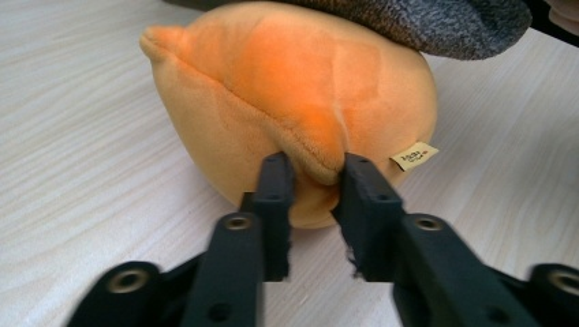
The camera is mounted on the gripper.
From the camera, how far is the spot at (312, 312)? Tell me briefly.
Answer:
0.146 m.
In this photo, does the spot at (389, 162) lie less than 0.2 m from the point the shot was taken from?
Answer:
Yes.
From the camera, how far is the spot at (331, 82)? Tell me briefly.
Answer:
The camera is 0.123 m from the spot at (331, 82).
